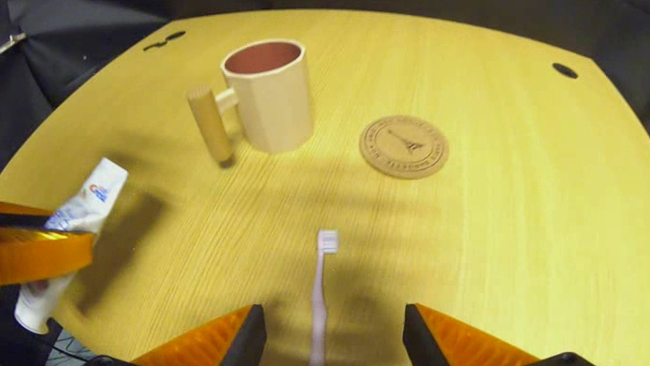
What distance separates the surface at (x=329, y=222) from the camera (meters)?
0.250 m

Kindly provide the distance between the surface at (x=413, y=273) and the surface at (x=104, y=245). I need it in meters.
0.308 m

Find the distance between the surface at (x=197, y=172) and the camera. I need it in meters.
0.302 m

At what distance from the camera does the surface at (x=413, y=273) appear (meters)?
0.211 m

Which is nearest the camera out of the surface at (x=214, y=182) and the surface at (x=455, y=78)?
the surface at (x=214, y=182)

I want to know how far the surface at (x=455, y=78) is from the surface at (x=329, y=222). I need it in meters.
0.308 m

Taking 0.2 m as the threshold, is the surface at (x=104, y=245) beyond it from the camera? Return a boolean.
true

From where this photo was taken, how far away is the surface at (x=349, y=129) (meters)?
0.325 m

